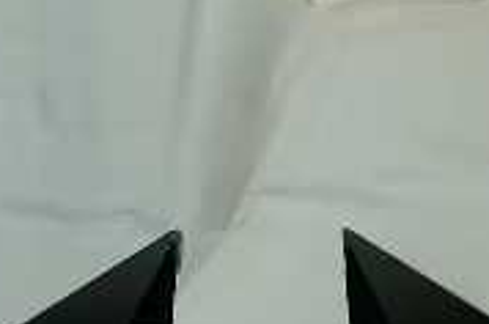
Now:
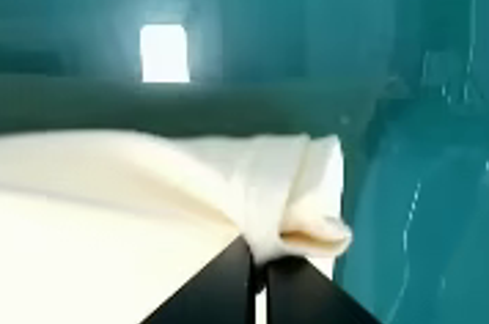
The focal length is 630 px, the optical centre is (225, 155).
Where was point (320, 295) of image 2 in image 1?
on the gripper
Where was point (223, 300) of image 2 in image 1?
on the gripper
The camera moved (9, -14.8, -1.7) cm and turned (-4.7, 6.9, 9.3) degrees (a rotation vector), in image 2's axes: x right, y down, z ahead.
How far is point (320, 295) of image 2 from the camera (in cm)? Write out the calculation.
Same point in image 1: it moves with the camera, so can't triangulate
Depth by eye: about 12.4 cm
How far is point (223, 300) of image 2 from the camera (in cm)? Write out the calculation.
Same point in image 1: it moves with the camera, so can't triangulate
Depth by eye: about 12.2 cm
